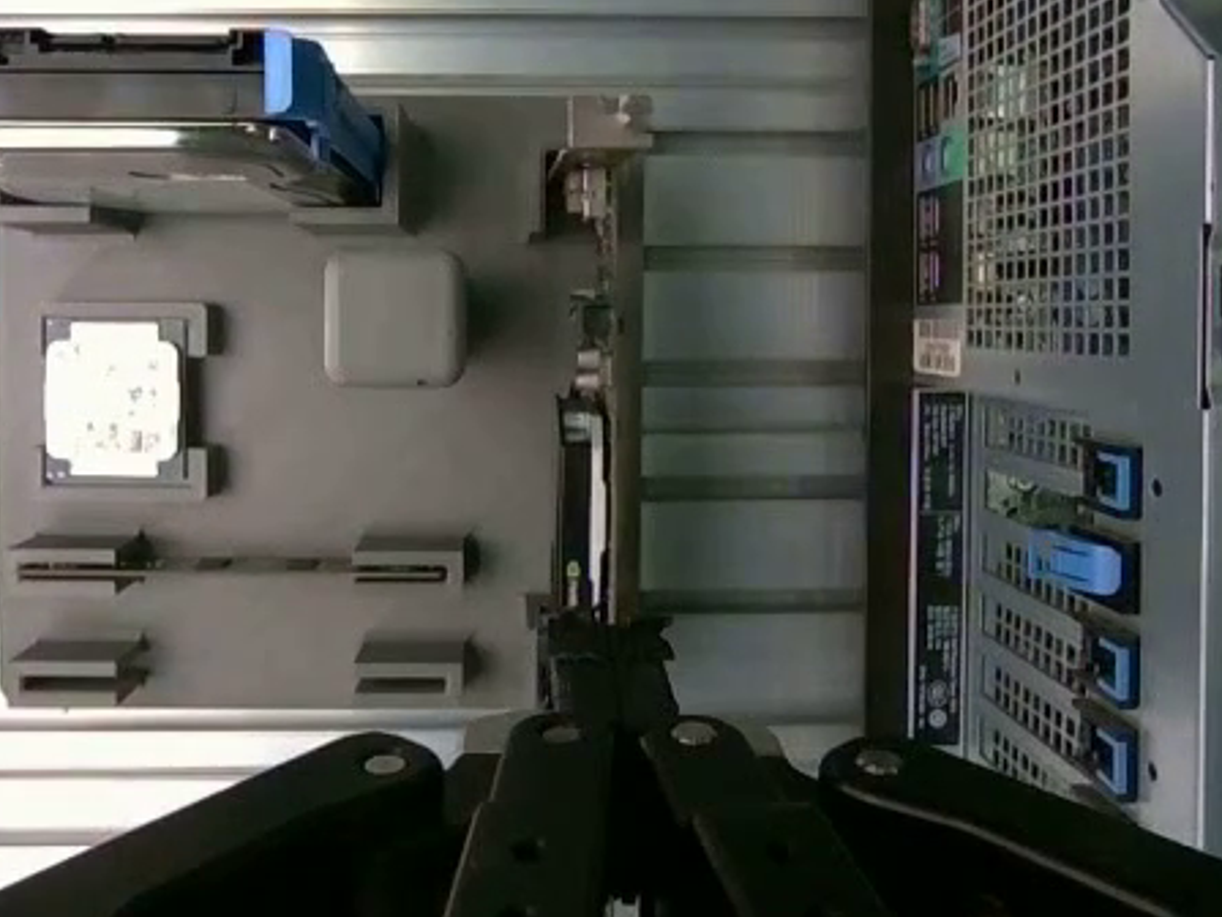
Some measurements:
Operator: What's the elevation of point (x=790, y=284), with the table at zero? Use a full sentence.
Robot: Measured up from the table, point (x=790, y=284) is at 0.0 centimetres.
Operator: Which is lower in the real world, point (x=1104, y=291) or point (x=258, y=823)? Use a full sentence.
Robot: The one that's lower is point (x=1104, y=291).
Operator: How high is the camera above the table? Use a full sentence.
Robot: The lens's height over the table is 36.8 centimetres.
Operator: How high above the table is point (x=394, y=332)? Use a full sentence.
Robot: Measured up from the table, point (x=394, y=332) is at 14.6 centimetres.
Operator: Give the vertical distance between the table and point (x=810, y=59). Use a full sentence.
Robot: Measured up from the table, point (x=810, y=59) is at 0.0 centimetres.
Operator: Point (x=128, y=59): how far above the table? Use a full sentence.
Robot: Relative to the table, the height of point (x=128, y=59) is 15.5 centimetres.
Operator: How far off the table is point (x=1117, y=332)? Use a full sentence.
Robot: Relative to the table, the height of point (x=1117, y=332) is 13.6 centimetres.
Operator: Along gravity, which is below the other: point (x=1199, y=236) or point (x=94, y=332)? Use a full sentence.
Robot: Of point (x=1199, y=236) and point (x=94, y=332), point (x=94, y=332) is lower.
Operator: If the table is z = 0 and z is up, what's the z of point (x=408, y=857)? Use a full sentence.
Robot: Measured up from the table, point (x=408, y=857) is at 27.1 centimetres.
